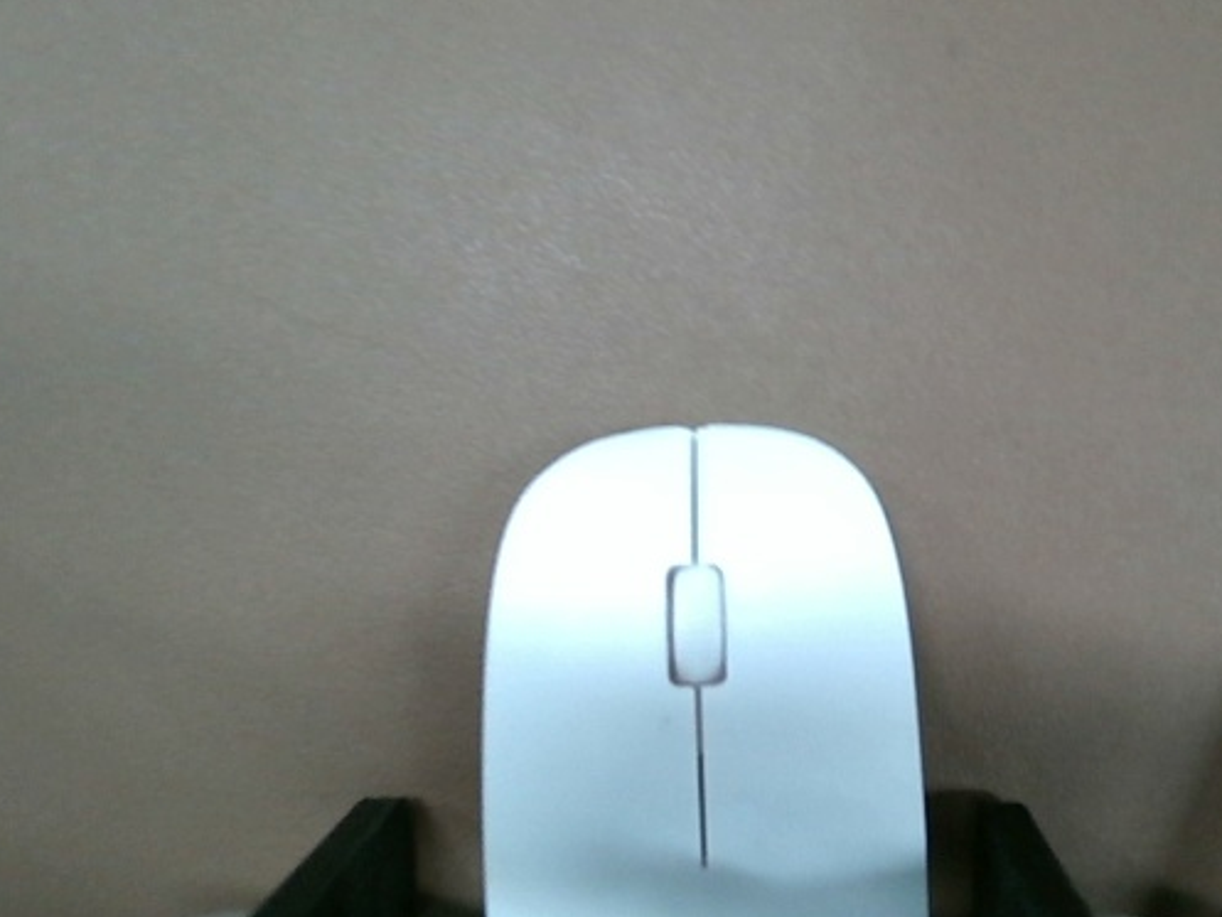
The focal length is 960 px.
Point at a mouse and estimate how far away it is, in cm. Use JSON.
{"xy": [701, 743], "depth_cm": 13.0}
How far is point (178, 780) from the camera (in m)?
0.143
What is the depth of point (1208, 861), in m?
0.145
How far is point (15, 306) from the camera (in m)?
0.144
